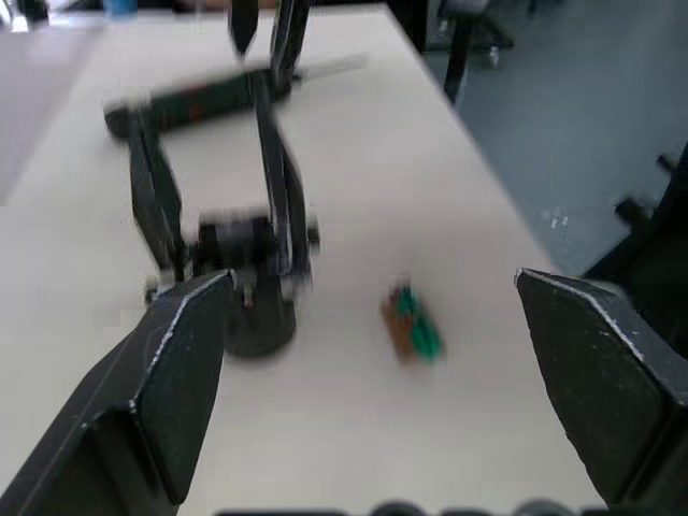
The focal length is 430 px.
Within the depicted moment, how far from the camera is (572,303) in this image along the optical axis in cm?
7.7

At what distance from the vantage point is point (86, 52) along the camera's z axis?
52.7 centimetres

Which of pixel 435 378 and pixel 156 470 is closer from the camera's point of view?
pixel 156 470

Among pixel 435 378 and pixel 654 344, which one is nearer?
pixel 654 344

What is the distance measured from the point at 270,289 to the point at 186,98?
0.860 ft

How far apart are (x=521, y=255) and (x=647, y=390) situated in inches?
9.35

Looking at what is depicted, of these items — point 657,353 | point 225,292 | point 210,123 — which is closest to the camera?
point 657,353

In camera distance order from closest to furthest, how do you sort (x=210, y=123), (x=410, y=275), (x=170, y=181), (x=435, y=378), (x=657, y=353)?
(x=657, y=353), (x=170, y=181), (x=435, y=378), (x=410, y=275), (x=210, y=123)

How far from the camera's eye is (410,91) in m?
0.447

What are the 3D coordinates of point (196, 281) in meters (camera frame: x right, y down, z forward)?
(-0.029, 0.005, 0.085)

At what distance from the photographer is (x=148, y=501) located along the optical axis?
6.3cm

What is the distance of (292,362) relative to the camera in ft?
0.771

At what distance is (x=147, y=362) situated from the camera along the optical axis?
62 mm

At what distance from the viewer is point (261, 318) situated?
0.199m

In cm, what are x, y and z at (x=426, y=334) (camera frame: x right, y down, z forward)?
(4.6, 4.4, 23.2)

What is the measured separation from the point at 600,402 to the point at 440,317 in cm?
18.2

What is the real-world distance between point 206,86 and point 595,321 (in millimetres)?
388

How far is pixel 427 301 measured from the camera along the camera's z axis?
0.260 m

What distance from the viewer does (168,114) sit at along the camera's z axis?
1.213 feet

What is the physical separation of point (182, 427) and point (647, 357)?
0.239 ft

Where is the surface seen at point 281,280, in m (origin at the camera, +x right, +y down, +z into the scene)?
(-0.028, 0.011, 0.192)

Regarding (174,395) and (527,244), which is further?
(527,244)

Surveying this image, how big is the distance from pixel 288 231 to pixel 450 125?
0.903ft
